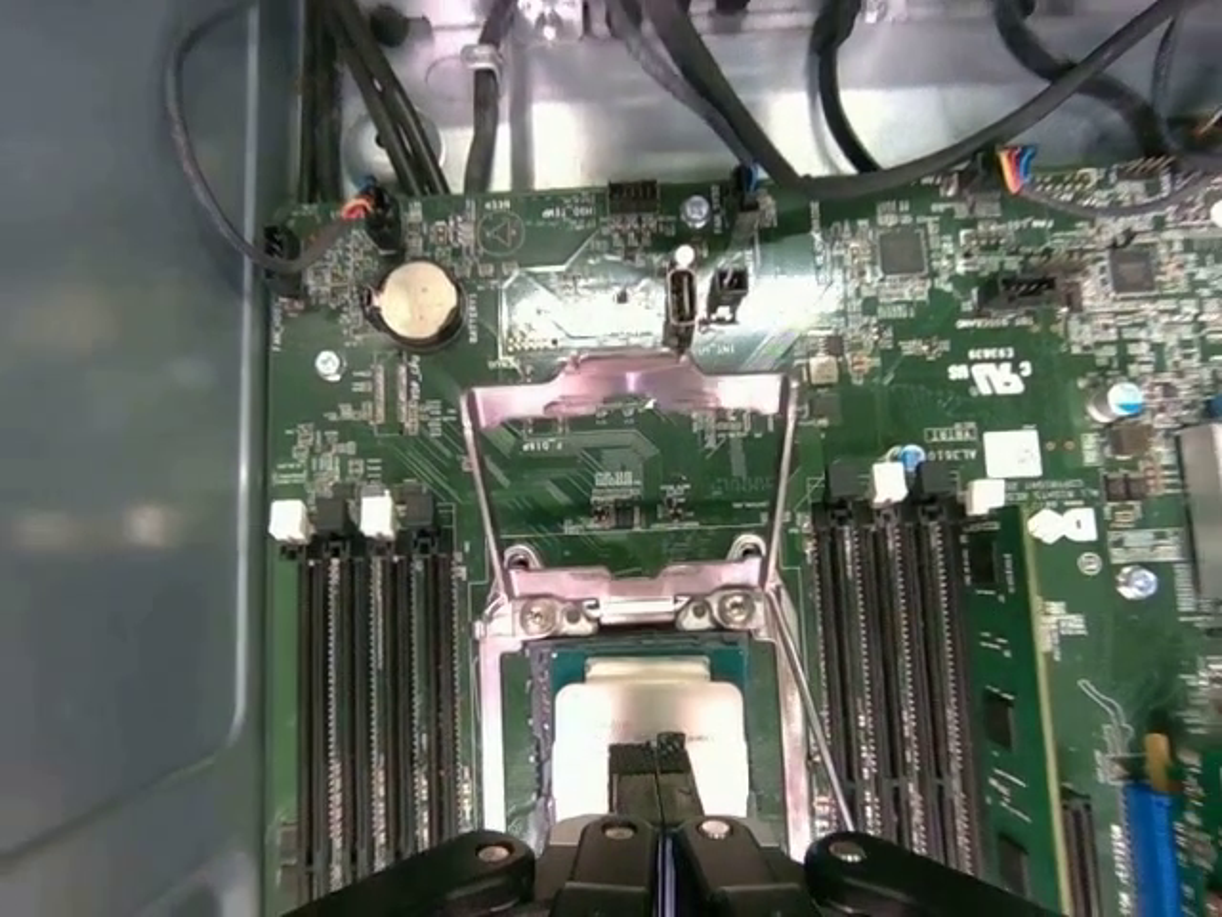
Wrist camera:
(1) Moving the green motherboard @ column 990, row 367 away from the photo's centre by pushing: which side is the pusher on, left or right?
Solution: Left
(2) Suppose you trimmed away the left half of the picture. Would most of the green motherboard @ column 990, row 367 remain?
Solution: Yes
